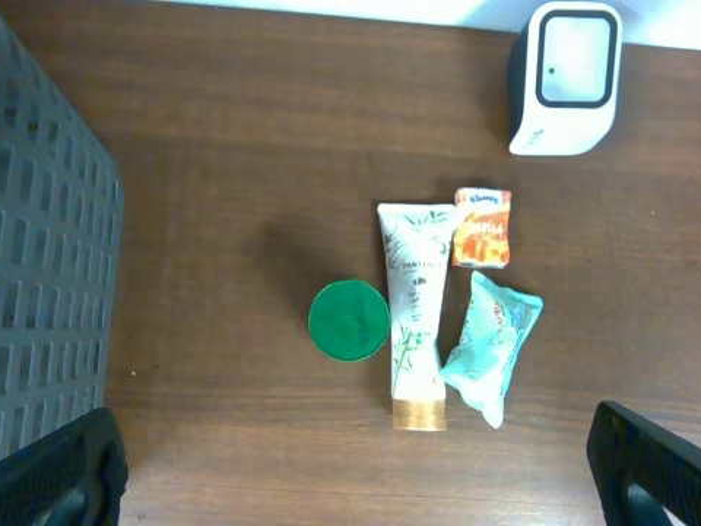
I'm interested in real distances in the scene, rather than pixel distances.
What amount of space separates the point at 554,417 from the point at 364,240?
25.5cm

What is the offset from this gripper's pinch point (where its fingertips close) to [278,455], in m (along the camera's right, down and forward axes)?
(-0.069, 0.146, 0.348)

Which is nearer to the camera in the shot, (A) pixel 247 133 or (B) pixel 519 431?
(B) pixel 519 431

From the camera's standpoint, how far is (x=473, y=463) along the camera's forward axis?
0.449m

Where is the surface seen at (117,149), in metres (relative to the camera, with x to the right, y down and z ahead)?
(-0.235, -0.114, 0.481)

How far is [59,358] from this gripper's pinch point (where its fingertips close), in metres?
0.334

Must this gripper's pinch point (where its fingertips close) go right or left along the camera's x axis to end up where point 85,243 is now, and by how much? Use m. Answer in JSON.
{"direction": "left", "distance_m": 0.215}

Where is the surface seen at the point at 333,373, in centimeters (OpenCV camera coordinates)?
(-1.6, 10.6, 45.7)

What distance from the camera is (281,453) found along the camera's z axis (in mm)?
444

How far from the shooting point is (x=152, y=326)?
45.6 cm

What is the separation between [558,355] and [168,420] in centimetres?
38.2

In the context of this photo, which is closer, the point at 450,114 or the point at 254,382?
the point at 254,382

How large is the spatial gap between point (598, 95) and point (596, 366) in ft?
0.861

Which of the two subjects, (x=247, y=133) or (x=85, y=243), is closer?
(x=85, y=243)

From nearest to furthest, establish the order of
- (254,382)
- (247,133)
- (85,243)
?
1. (85,243)
2. (254,382)
3. (247,133)

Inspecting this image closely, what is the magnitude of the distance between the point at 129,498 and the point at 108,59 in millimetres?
434

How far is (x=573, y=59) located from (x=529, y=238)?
0.173 m

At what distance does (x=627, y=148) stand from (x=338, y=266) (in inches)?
13.32

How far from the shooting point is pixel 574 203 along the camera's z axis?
492 millimetres

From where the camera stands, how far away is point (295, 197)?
481 mm

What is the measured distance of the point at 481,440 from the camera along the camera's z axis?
0.453 meters

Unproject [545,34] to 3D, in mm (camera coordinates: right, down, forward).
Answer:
(177, -208, 424)

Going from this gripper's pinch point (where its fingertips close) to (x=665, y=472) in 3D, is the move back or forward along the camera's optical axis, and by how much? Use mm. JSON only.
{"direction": "back", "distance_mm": 23}

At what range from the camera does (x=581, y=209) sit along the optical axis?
492 millimetres

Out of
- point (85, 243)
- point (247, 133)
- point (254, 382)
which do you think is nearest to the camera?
point (85, 243)

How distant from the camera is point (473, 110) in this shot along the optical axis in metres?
0.503

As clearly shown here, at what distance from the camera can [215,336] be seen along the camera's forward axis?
0.457 metres
